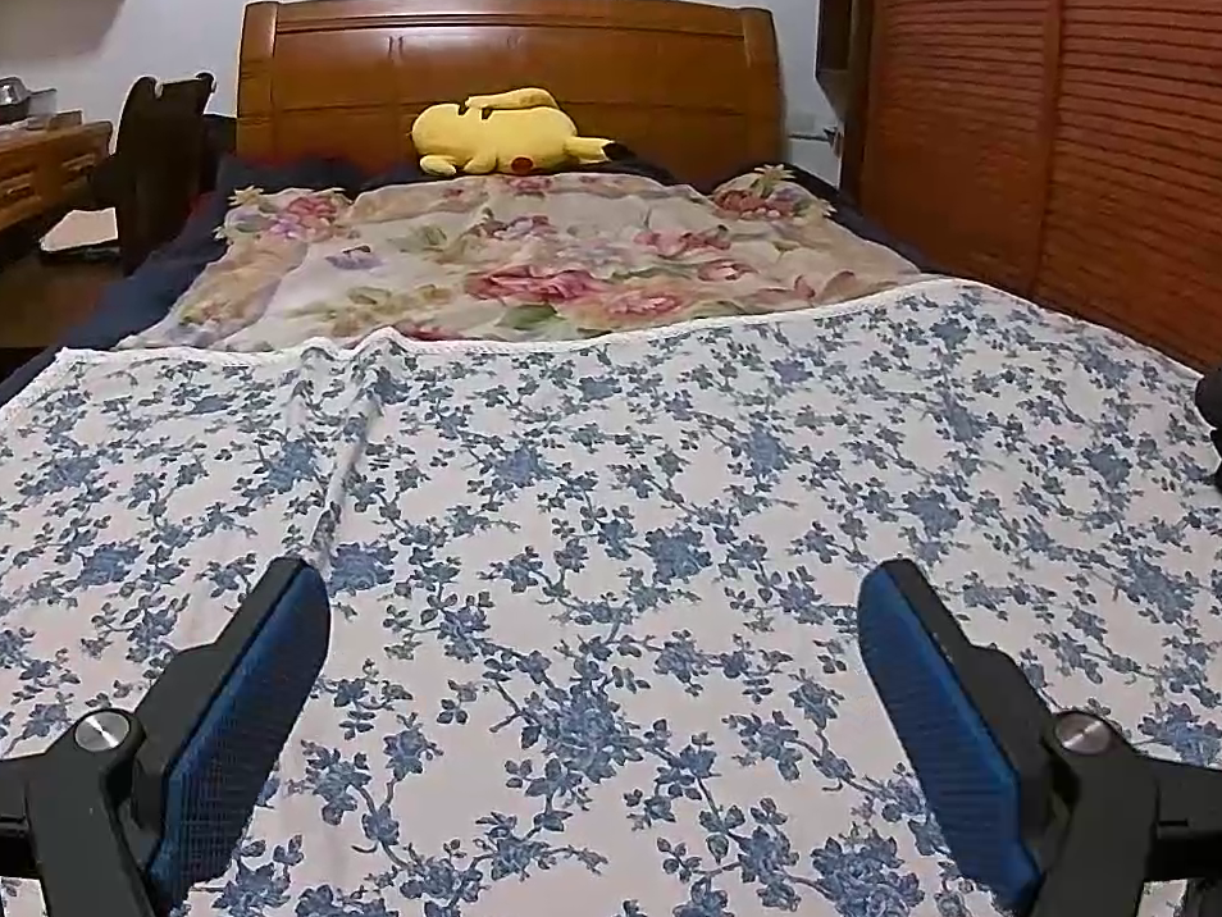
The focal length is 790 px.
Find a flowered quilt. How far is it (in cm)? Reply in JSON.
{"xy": [564, 255], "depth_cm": 139.4}
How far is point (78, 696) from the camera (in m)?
0.367
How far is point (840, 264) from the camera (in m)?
1.296
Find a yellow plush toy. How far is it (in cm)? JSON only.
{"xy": [515, 128], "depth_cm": 183.6}
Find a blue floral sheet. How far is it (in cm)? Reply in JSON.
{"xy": [593, 874], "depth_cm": 28.8}
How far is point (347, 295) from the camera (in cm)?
113.5
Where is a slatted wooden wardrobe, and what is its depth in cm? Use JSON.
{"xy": [1162, 99], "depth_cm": 89.0}
